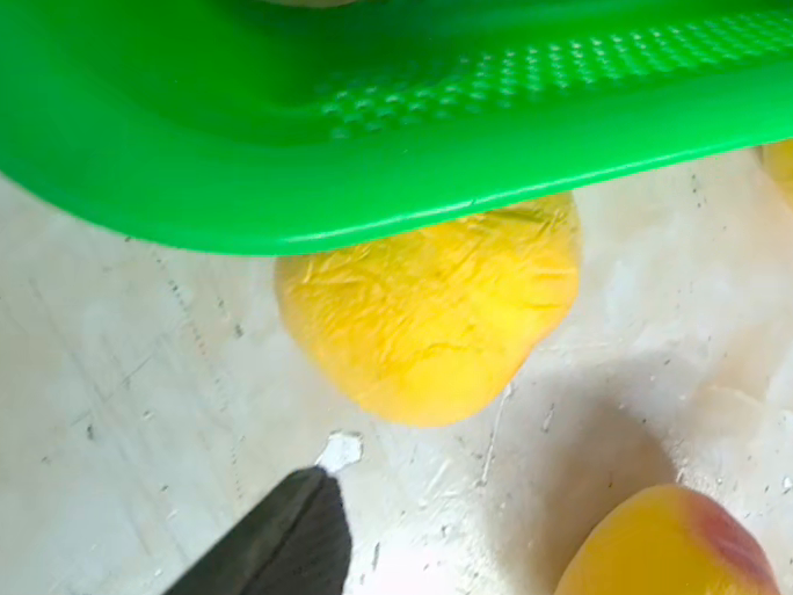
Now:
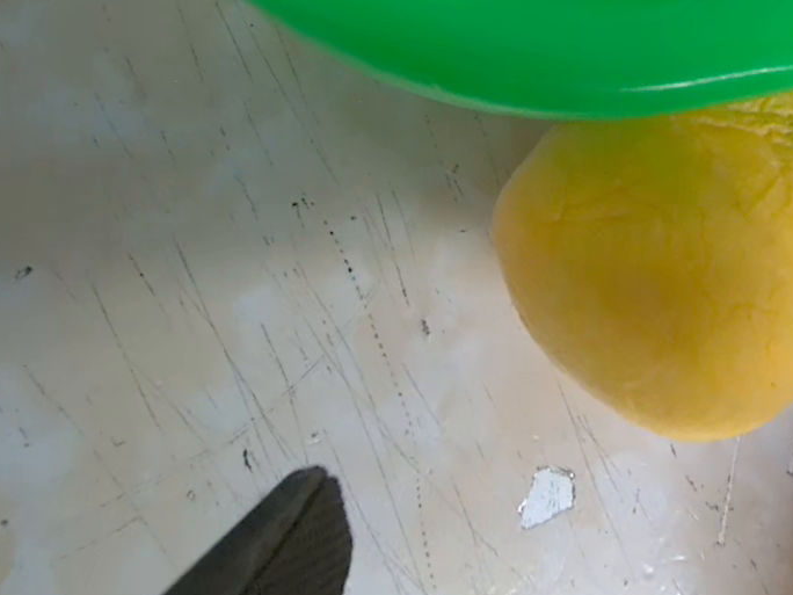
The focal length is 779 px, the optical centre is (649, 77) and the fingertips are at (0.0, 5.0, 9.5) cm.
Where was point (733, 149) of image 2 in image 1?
[438, 233]
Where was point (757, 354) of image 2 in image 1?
[451, 376]
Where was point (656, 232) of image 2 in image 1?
[375, 294]
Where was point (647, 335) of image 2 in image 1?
[369, 363]
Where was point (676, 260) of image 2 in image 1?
[389, 314]
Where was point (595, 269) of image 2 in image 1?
[332, 318]
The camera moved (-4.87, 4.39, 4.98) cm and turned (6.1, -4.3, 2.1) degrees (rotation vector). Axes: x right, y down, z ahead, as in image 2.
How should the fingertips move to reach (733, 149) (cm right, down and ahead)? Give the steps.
Match in image 1: (438, 233)
Lens distortion: small
With the camera's turn undone = (438, 233) rotated by (-6.1, 4.3, -2.1) degrees = (502, 325)
Parallax in x = 502 - 733 = -231 px
Pixels from centre = 502 - 649 = -147 px
Depth = (focal length * move right - pixels from centre * move ahead) / parallax = (779 * (-4.87) - (-147) * 4.98) / (-231) = (-3793.73 - (-732.06)) / (-231) = -3061.67 / (-231) = 13.3 cm
Right of the camera = (x - centre x) * depth / focal length = (733 - 649) * 13.3 / 779 = 1.4 cm
Down from the camera = (y - centre y) * depth / focal length = (149 - 77) * 13.3 / 779 = 1.2 cm
From the fingertips = (right, down, depth) - fingertips = (1.4, 1.2, 13.3) - (0.0, 5.0, 9.5) = (1.4, -3.8, 3.8) cm
Would the fingertips close on that exact spot? no
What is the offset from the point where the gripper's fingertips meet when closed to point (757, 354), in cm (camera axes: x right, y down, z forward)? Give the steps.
Match in image 1: (451, 376)
Lens distortion: small
With the camera's turn undone = (451, 376) rotated by (-6.1, 4.3, -2.1) degrees = (517, 476)
Parallax in x = 517 - 757 = -240 px
Pixels from centre = 517 - 649 = -132 px
Depth = (focal length * move right - pixels from centre * move ahead) / parallax = (779 * (-4.87) - (-132) * 4.98) / (-240) = (-3793.73 - (-657.36)) / (-240) = -3136.37 / (-240) = 13.1 cm
Right of the camera: about 1.8 cm
Down from the camera: about 4.3 cm
From the fingertips = (right, down, depth) - fingertips = (1.8, 4.3, 13.1) - (0.0, 5.0, 9.5) = (1.8, -0.7, 3.6) cm
Would the fingertips close on that exact spot? no
